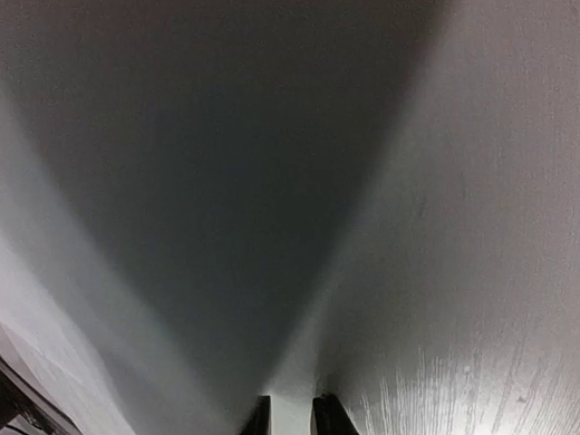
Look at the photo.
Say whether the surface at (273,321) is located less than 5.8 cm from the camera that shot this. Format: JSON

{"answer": false}

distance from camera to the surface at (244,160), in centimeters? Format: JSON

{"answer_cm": 7.1}

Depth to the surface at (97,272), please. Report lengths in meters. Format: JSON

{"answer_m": 0.125}

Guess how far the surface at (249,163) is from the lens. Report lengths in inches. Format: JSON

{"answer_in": 2.8}

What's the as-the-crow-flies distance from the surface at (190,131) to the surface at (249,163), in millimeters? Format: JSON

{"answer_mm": 15}

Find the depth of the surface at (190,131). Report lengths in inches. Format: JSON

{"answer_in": 2.9}

